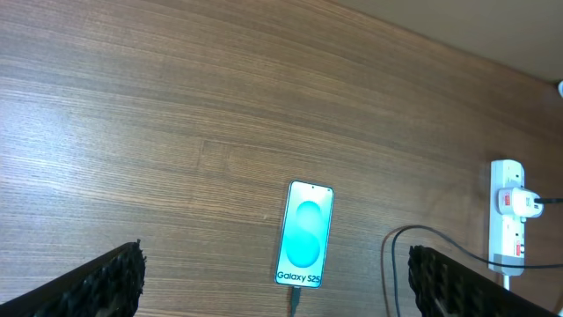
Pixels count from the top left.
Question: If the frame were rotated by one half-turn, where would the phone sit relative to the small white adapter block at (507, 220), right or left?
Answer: Right.

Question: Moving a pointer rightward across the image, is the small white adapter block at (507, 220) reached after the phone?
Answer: Yes.

